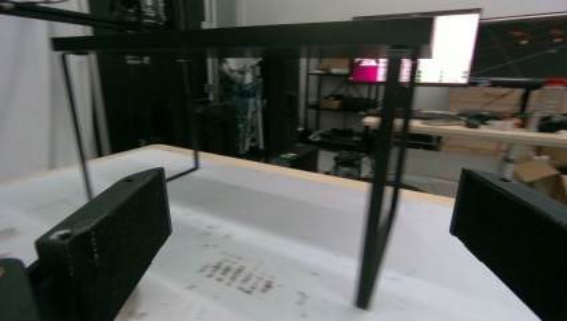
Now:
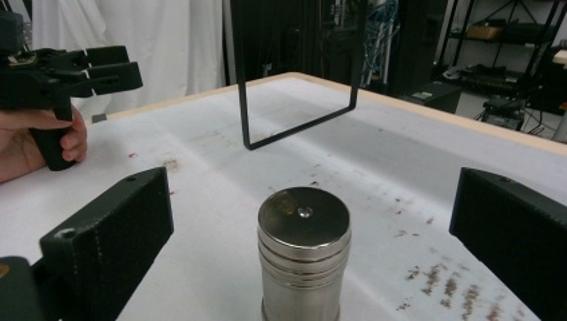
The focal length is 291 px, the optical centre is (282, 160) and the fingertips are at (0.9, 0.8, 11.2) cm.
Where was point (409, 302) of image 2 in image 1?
[196, 284]
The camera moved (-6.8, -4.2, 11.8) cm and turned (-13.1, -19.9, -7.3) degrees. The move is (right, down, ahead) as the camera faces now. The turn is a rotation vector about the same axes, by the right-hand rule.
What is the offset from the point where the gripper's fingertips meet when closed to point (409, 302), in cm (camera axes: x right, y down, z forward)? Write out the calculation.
Match in image 1: (196, 284)
Lens distortion: small
With the camera's turn undone = (196, 284) rotated by (13.1, 19.9, 7.3) degrees = (292, 203)
Disparity in x = 292 - 409 = -117 px
Pixels from centre = 292 - 282 = 10 px
Depth = (focal length * move right - pixels from centre * move ahead) / disparity = (291 * (-6.8) - 10 * 11.8) / (-117) = (-1978.8 - 118) / (-117) = -2096.8 / (-117) = 17.9 cm
Right of the camera: about 7.9 cm
Down from the camera: about 8.9 cm
Offset = (right, down, depth) - fingertips = (7.9, 8.9, 17.9) - (0.9, 0.8, 11.2) = (7.0, 8.1, 6.7) cm
If I closed now, would that point be between the fingertips? no
